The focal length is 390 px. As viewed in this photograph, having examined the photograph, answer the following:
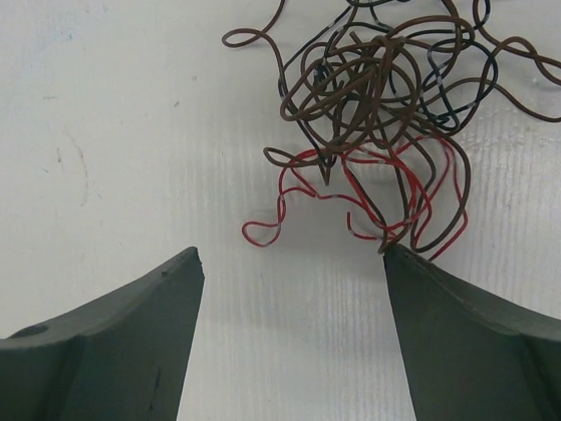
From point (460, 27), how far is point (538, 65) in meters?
0.035

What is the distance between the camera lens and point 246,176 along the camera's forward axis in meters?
0.200

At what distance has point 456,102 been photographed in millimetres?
164

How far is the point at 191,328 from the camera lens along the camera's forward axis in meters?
0.133

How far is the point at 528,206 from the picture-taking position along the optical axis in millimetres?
160

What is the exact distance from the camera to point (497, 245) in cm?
16.6

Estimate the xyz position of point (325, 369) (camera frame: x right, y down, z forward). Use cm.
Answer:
(2.3, 8.1, 19.9)

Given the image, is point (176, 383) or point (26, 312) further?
point (26, 312)

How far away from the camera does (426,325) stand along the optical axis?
0.338 ft

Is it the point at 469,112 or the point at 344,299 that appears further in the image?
the point at 344,299

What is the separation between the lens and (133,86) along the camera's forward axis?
8.42 inches

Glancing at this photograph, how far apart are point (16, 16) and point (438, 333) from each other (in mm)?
278

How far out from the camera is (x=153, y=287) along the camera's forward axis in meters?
0.104

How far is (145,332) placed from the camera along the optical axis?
0.094 meters

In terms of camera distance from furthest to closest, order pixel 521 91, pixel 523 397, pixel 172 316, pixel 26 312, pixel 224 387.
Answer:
pixel 26 312 → pixel 224 387 → pixel 521 91 → pixel 172 316 → pixel 523 397

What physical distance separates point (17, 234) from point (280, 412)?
0.197m

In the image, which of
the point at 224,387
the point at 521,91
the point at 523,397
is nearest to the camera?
the point at 523,397

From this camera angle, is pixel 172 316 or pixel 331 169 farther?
pixel 331 169

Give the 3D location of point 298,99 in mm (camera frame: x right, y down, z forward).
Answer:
(9, -53, 185)

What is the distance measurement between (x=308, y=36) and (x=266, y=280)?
12.1 centimetres

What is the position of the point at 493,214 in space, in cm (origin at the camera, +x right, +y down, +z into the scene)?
(9.2, 0.2, 16.5)

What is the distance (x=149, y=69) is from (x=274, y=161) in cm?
8.6

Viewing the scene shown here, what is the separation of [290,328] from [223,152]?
97 mm
